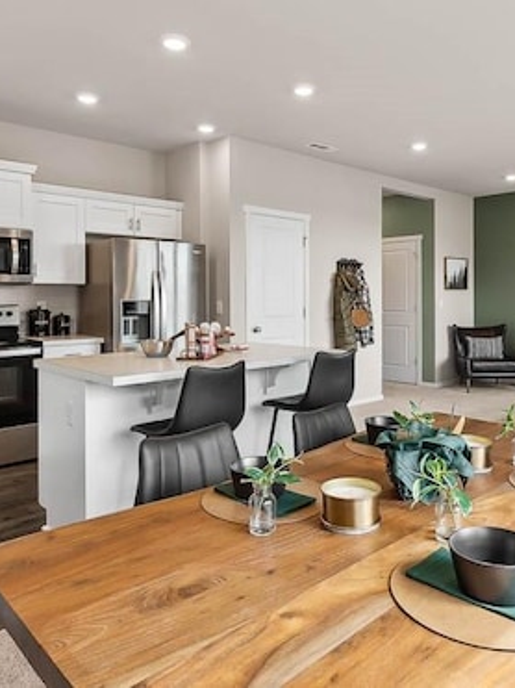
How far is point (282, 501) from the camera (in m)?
1.430
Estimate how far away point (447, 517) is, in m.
1.219
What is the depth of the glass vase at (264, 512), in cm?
127.0
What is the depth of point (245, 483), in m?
1.461
